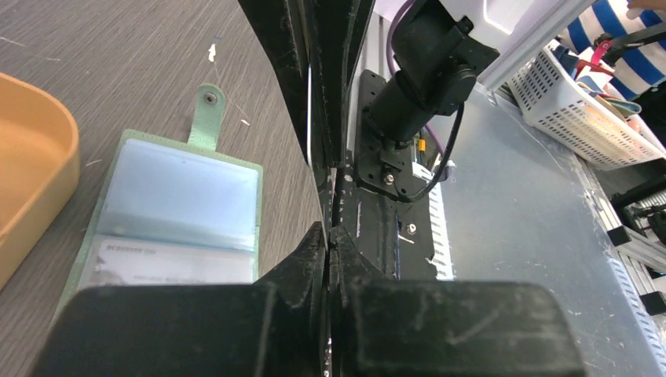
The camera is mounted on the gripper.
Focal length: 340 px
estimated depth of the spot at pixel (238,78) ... 13.2 in
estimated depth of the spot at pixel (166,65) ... 11.7 in
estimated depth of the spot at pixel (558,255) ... 17.8 in
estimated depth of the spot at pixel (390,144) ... 14.8 in
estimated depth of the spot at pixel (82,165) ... 8.5 in
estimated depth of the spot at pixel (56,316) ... 6.6 in
